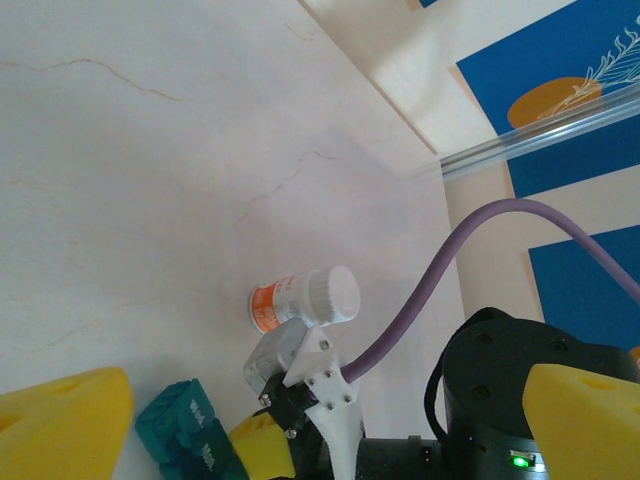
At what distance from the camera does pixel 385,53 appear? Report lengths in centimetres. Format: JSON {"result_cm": 63.5}
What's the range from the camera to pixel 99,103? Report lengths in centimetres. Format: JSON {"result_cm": 26.0}
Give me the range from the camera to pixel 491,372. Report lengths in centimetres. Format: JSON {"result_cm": 15.1}
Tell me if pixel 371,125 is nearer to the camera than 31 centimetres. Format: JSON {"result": false}
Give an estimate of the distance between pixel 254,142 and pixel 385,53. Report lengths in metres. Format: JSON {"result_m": 0.370}
